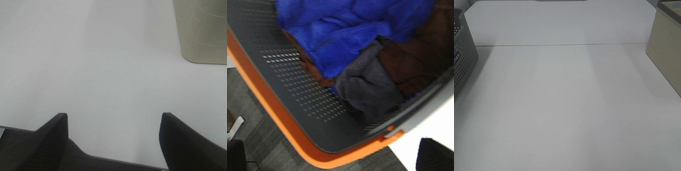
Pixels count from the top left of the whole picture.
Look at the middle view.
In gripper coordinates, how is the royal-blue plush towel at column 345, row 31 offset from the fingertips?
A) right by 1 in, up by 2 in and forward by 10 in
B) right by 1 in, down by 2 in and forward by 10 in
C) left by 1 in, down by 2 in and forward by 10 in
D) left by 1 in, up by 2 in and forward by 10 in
A
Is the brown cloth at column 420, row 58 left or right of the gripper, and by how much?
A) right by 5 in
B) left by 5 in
A
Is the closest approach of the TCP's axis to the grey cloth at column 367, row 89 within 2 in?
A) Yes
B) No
B
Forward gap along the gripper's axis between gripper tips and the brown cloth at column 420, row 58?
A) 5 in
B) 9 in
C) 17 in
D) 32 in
B
